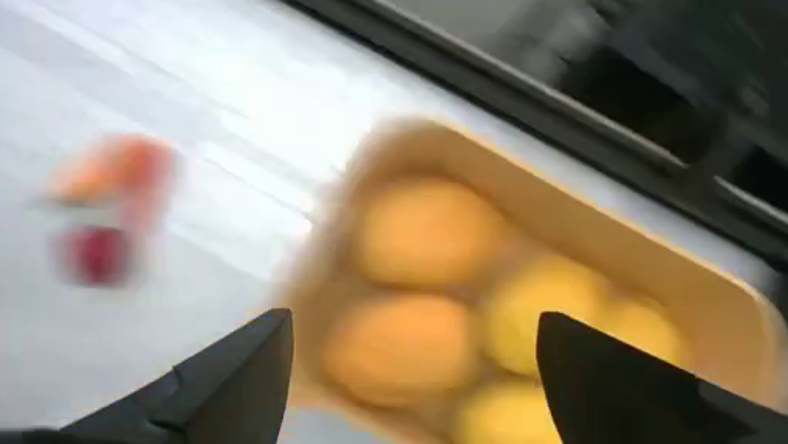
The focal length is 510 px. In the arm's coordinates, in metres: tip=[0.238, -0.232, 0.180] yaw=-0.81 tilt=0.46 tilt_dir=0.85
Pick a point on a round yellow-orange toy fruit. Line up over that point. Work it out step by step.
Round yellow-orange toy fruit: at (399, 357)
Where the gripper would land: (407, 307)
Offset right in the image: about -0.004 m
Offset up in the image: about -0.023 m
Image right, in the arm's axes = (cos(yaw), sin(yaw)) = (cos(-0.81), sin(-0.81)) = (0.689, -0.724)
Image up, in the arm's axes = (-sin(yaw), cos(yaw)) = (0.724, 0.689)
Move = offset right * image right + offset up * image up = -0.004 * (0.689, -0.724) + (-0.023) * (0.724, 0.689) = (-0.019, -0.013) m
Goal = tip + move = (0.238, -0.232) + (-0.019, -0.013) = (0.219, -0.245) m
Distance to move = sqrt((-0.019)^2 + (-0.013)^2) = 0.023 m
Lined up before moving (within 0.02 m)? 0.023 >= 0.02, so no
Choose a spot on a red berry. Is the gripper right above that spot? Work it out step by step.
Red berry: at (95, 243)
Where the gripper would land: (407, 307)
Offset right in the image: about -0.170 m
Offset up in the image: about 0.033 m
Image right, in the arm's axes = (cos(yaw), sin(yaw)) = (cos(-0.81), sin(-0.81)) = (0.689, -0.724)
Image up, in the arm's axes = (-sin(yaw), cos(yaw)) = (0.724, 0.689)
Move = offset right * image right + offset up * image up = -0.170 * (0.689, -0.724) + 0.033 * (0.724, 0.689) = (-0.093, 0.146) m
Goal = tip + move = (0.238, -0.232) + (-0.093, 0.146) = (0.145, -0.086) m
Distance to move = sqrt((-0.093)^2 + 0.146^2) = 0.173 m
Lined up (within 0.02 m)? 0.173 >= 0.02, so no
